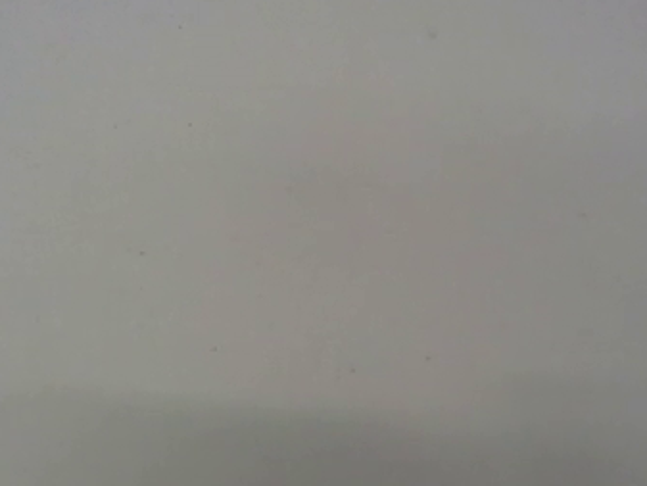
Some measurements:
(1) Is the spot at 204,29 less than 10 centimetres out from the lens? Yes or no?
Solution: no
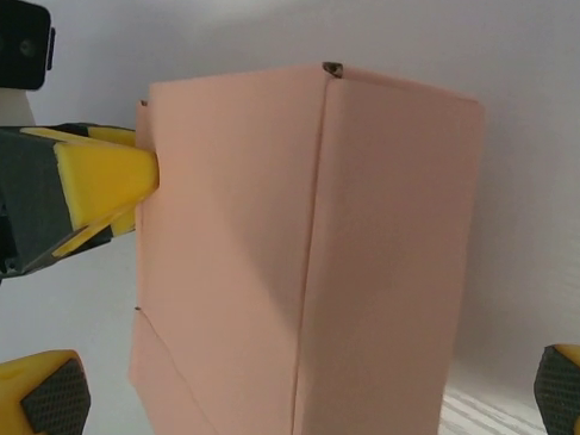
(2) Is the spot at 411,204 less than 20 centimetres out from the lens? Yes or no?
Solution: yes
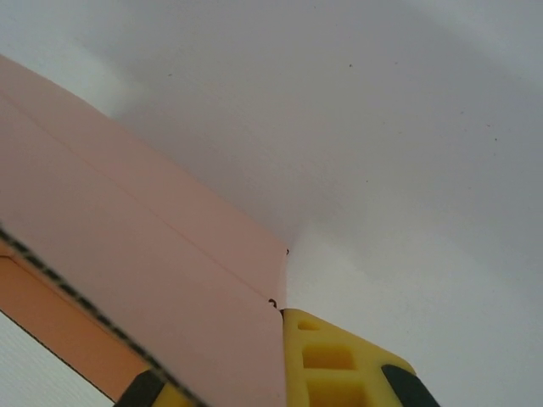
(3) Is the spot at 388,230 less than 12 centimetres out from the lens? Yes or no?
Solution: no
